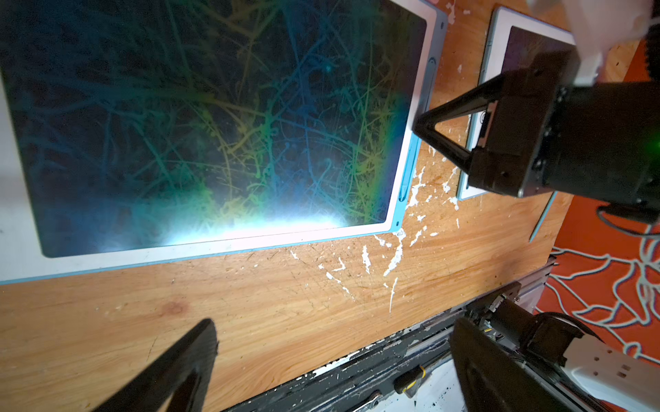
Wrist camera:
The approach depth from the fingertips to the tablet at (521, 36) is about 24.1cm.
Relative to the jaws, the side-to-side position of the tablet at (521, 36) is 20.9cm to the right.
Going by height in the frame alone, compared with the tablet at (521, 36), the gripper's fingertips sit lower.
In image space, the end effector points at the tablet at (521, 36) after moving up.
